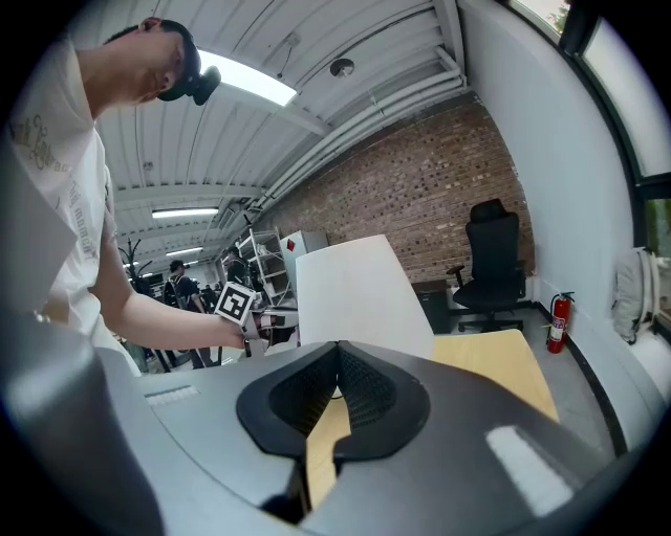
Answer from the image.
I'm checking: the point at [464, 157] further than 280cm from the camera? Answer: Nope.
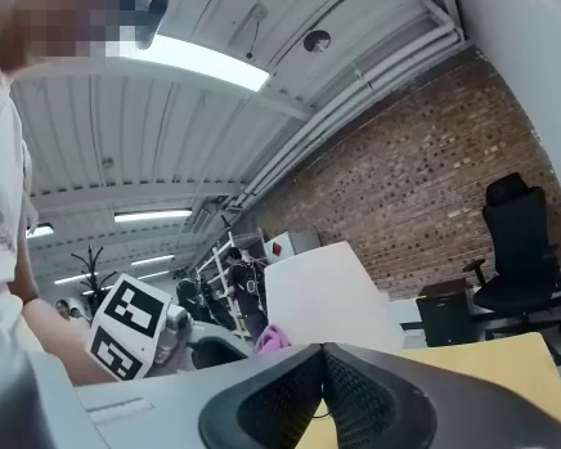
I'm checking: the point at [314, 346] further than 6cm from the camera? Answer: Yep.
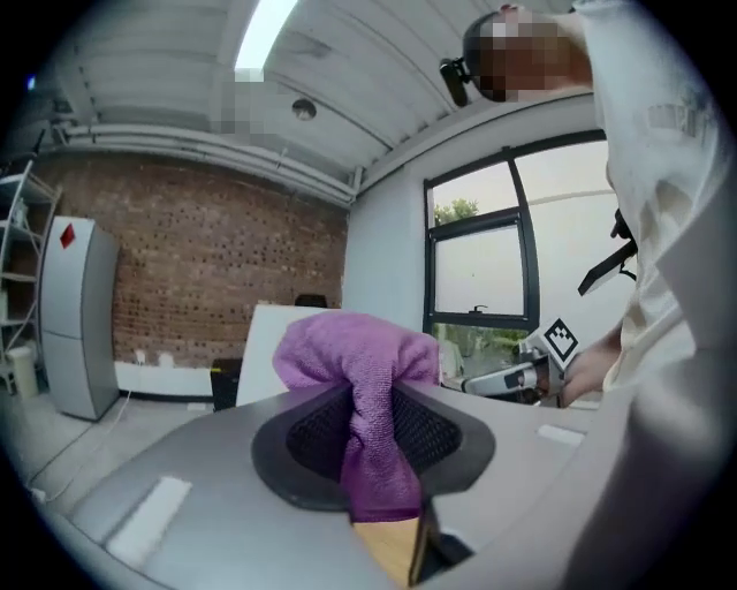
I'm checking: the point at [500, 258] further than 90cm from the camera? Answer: Yep.
